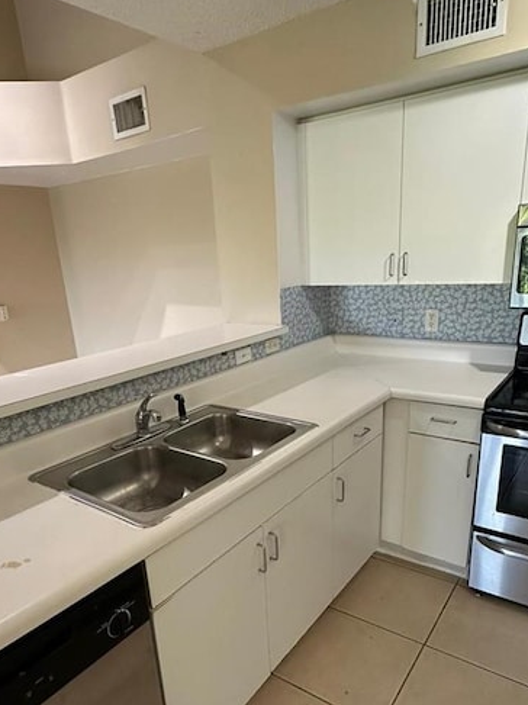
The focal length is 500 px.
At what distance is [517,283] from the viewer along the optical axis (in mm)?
1966

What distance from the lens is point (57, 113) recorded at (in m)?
3.20

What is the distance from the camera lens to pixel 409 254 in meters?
2.23

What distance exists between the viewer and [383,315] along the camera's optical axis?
2.74 m

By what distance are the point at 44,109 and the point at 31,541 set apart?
2.89m

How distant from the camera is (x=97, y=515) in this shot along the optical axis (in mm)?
1217

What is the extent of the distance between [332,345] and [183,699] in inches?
78.4

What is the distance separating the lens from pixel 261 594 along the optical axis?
1535 mm

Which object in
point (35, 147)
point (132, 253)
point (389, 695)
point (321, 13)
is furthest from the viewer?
point (132, 253)

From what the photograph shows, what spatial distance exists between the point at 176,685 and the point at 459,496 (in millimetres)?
1422

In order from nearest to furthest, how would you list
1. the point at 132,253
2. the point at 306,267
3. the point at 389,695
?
the point at 389,695 < the point at 306,267 < the point at 132,253

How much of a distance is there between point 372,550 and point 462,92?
199cm

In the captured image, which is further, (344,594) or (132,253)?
(132,253)

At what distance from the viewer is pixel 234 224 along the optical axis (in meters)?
2.51

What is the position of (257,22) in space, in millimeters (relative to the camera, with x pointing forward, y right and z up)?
(2203, -28, 1293)

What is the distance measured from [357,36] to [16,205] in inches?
125

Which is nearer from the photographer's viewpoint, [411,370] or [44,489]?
[44,489]

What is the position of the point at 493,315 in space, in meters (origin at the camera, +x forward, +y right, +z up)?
(2.41, 1.09, 0.15)

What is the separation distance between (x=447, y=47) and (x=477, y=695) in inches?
89.5

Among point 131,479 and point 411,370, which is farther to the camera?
point 411,370

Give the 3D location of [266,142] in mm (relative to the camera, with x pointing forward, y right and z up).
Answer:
(2329, 8, 889)

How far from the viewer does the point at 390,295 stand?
8.84 ft

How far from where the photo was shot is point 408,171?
2183 millimetres
